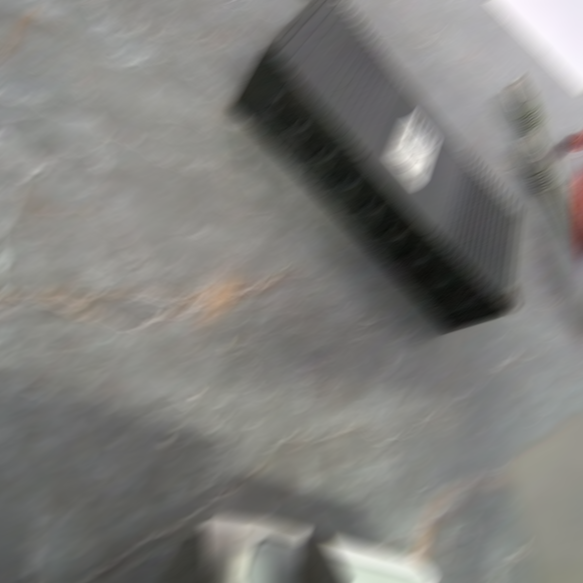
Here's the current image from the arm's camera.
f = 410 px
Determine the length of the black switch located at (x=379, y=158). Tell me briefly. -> The estimated length of the black switch located at (x=379, y=158) is 142 mm.
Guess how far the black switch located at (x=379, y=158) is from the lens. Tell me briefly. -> The black switch located at (x=379, y=158) lies at roughly 159 mm from the camera.
